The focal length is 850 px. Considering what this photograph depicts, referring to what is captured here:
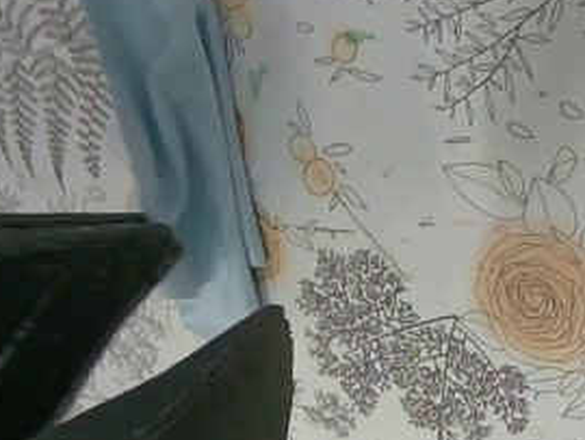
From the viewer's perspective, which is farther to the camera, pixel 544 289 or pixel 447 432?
pixel 447 432

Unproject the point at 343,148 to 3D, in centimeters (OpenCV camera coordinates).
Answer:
(1.5, -2.1, 25.4)

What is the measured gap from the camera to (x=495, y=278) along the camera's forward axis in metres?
0.23

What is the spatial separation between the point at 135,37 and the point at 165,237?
3.13 inches

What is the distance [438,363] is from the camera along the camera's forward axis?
257mm

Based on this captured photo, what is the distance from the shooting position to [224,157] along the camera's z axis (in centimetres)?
28.1

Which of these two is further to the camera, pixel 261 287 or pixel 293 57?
pixel 261 287

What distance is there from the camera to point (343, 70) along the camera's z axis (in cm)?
24.4

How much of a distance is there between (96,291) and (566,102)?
131 millimetres

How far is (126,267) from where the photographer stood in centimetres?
24.0

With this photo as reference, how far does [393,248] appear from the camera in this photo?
25.4 cm

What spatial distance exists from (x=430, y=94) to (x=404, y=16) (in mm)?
22

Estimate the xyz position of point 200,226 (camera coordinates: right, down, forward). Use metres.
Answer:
(-0.030, 0.002, 0.297)

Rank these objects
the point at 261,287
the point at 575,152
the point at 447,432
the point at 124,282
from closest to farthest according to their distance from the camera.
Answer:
the point at 575,152 → the point at 124,282 → the point at 447,432 → the point at 261,287

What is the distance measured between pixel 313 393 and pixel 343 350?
2.6 cm

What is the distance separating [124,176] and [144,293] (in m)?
0.09

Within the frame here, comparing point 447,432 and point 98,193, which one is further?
point 98,193

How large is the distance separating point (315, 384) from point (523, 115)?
0.424 feet

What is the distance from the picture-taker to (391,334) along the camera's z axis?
266 millimetres

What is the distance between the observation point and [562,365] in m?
0.23

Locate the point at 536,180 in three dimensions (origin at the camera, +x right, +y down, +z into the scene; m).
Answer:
(0.063, -0.010, 0.215)

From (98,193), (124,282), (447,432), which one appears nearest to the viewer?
(124,282)

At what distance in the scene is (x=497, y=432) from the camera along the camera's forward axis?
25.1 cm
